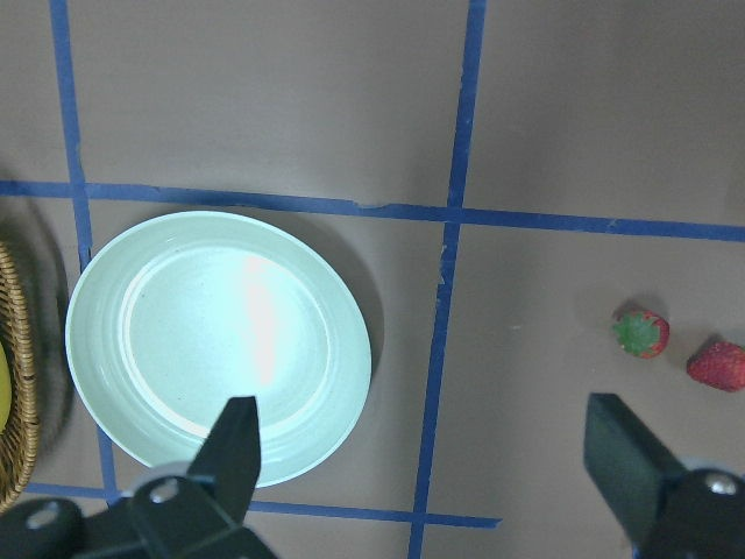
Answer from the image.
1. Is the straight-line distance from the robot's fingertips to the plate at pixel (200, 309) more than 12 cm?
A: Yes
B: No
A
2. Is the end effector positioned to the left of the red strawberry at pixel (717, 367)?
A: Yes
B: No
A
